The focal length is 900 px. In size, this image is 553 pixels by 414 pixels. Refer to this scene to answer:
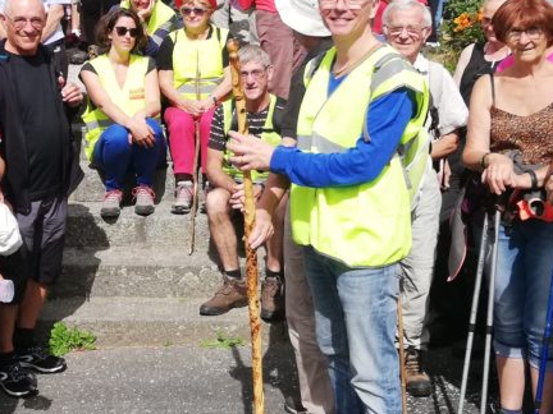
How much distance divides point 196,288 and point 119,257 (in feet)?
1.78

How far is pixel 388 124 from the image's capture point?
118 inches

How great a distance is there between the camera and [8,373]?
4523 millimetres

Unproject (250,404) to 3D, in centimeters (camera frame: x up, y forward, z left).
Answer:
(-95, 447, 13)

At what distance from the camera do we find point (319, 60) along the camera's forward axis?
3383 mm

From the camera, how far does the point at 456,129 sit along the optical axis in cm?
453

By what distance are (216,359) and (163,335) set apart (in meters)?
0.44

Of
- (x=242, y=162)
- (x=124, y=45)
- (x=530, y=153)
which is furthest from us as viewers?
(x=124, y=45)

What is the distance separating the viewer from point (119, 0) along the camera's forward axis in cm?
721

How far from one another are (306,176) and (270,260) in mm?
1974

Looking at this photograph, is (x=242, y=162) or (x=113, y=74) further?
(x=113, y=74)

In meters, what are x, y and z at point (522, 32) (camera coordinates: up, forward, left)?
(0.72, 3.70, -1.01)

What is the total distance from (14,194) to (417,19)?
2163 mm

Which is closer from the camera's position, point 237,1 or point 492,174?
point 492,174

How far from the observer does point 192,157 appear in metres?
5.92

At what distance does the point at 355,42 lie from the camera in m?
3.12

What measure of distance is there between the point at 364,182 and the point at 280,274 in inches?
87.7

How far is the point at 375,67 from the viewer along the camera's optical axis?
3.03 meters

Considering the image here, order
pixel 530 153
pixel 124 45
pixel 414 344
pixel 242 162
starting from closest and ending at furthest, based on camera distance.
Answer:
pixel 242 162 < pixel 530 153 < pixel 414 344 < pixel 124 45

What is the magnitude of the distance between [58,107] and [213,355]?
1604mm

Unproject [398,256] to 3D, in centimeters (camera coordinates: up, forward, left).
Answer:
(-17, 324, -43)

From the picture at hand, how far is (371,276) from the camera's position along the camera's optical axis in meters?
3.21

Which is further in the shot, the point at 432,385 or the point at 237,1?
the point at 237,1
